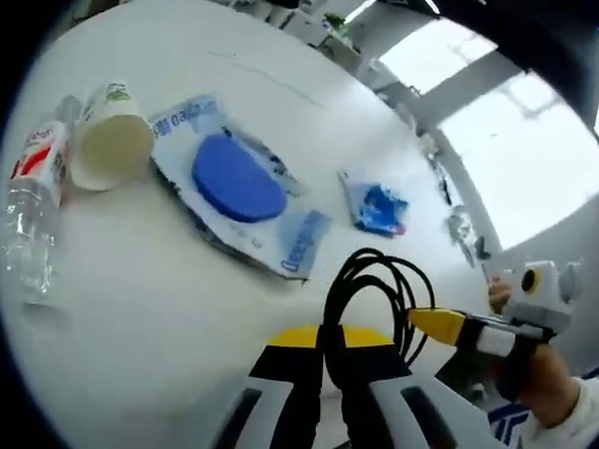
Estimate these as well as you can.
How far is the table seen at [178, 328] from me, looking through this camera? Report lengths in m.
0.125 meters from the camera.
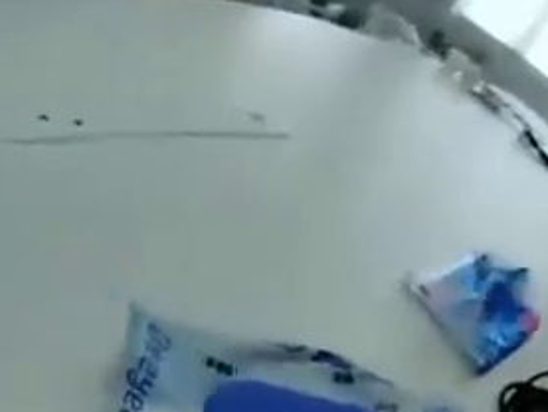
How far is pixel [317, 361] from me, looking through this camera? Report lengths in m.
0.246 meters from the camera.
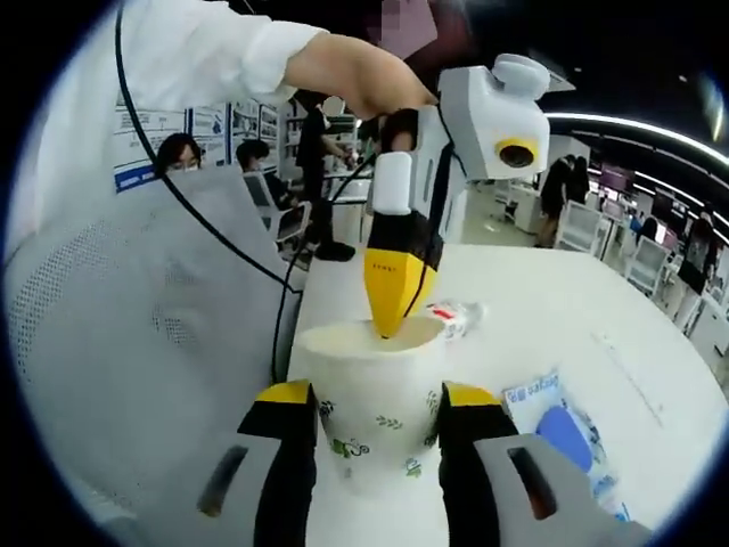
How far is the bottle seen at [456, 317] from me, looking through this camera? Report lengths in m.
0.319 meters from the camera.
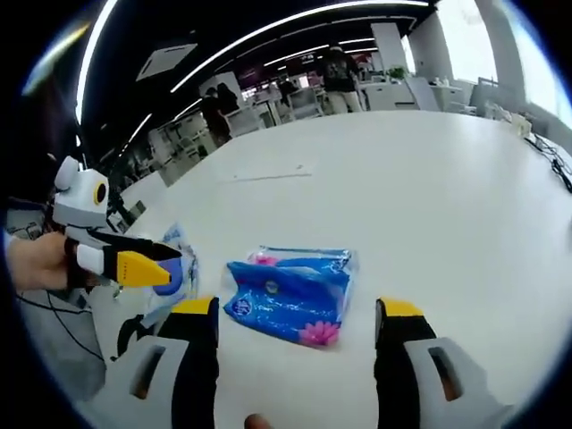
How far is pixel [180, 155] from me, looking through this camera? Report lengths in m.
4.451 meters from the camera.
